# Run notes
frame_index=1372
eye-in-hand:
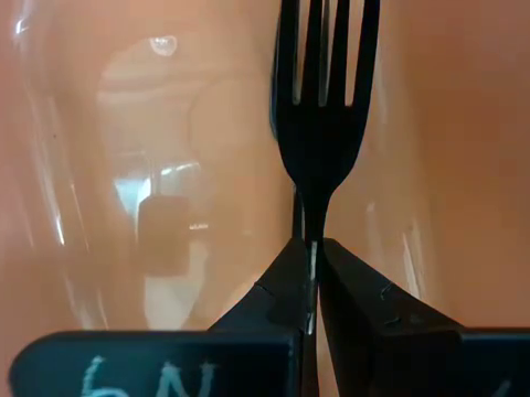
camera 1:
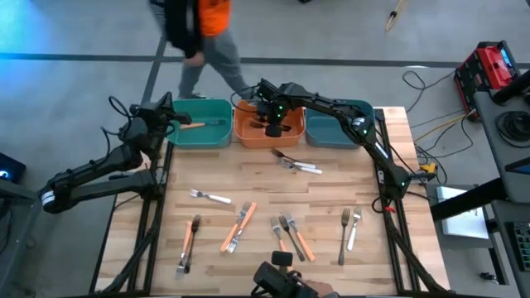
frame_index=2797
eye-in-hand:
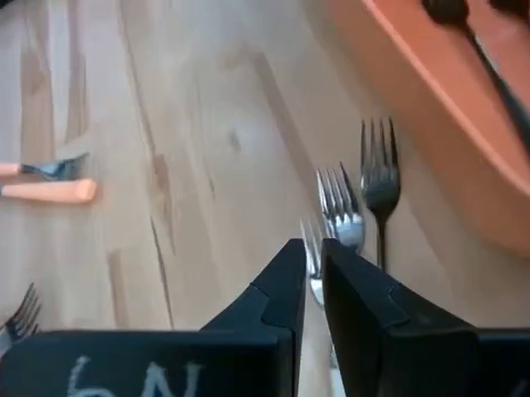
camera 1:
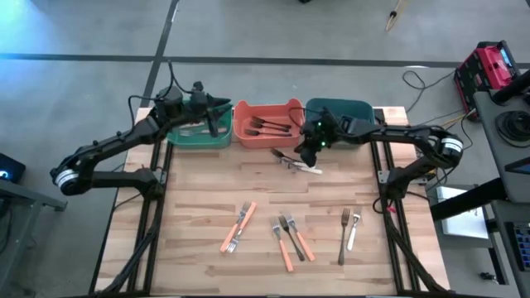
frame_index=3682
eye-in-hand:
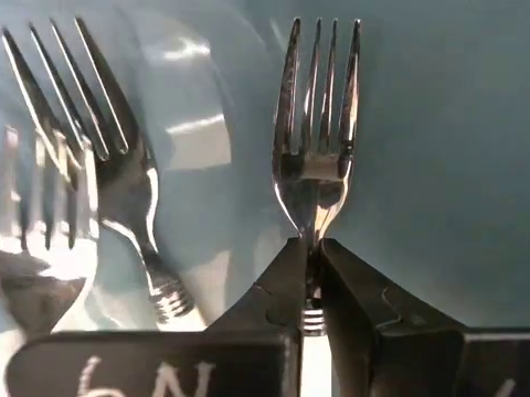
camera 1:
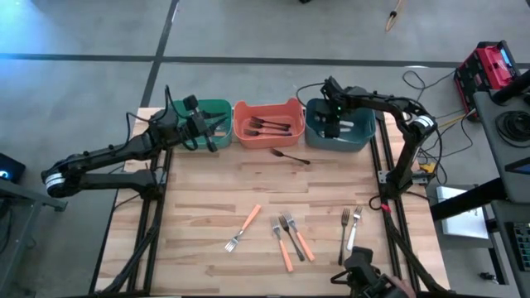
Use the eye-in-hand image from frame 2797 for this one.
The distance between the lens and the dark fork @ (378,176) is 23 cm.
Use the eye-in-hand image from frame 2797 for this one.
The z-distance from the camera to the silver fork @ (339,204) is 23 cm.
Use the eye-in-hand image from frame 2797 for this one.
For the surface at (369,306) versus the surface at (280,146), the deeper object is the surface at (280,146).
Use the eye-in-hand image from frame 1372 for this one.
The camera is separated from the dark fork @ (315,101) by 11 cm.
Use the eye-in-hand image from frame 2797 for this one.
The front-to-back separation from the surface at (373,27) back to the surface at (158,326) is 11 cm.
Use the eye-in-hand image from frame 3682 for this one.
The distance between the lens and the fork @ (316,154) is 11 cm.
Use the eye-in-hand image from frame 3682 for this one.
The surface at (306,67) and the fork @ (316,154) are 3 cm apart.
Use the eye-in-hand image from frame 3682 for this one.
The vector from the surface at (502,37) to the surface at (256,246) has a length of 11 cm.
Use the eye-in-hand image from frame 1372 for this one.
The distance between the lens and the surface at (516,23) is 9 cm.
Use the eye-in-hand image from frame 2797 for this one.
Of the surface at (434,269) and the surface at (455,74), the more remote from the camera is the surface at (455,74).
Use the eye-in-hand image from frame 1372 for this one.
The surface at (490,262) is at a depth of 12 cm.
